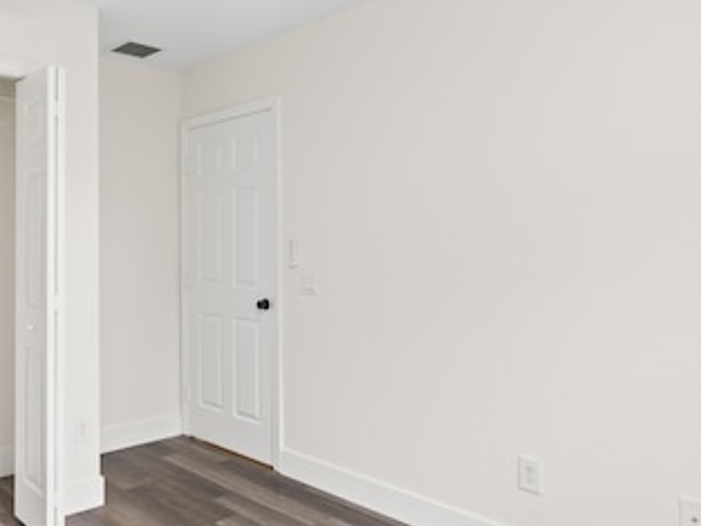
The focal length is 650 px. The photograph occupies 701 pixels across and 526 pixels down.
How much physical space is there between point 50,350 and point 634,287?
2271 millimetres

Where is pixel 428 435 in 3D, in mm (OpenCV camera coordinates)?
(328, 778, 3087)

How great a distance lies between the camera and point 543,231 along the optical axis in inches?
108

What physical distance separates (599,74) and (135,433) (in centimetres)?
322

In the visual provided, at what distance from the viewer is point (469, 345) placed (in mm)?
2951

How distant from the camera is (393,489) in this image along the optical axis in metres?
3.20

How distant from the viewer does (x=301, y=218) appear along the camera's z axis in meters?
3.58

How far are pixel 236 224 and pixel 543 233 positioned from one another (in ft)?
6.13

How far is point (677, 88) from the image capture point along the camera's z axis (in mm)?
2421

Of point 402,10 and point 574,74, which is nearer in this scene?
point 574,74

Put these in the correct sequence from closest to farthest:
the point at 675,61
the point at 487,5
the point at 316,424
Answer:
the point at 675,61, the point at 487,5, the point at 316,424

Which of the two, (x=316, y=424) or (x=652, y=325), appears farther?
(x=316, y=424)

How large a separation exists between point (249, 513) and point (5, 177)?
2.14 m

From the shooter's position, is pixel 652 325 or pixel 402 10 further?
pixel 402 10

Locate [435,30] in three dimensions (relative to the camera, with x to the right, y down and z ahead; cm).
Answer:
(36, -105, 304)

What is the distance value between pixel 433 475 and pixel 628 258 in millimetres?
1263

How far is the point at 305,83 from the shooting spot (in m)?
3.56

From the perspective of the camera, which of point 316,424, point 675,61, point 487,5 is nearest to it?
point 675,61

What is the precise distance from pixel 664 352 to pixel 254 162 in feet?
7.53

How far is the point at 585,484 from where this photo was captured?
2645mm

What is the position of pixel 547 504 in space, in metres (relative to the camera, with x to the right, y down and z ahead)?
(0.73, 0.93, 2.73)

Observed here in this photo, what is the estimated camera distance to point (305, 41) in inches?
140

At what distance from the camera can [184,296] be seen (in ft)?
14.1
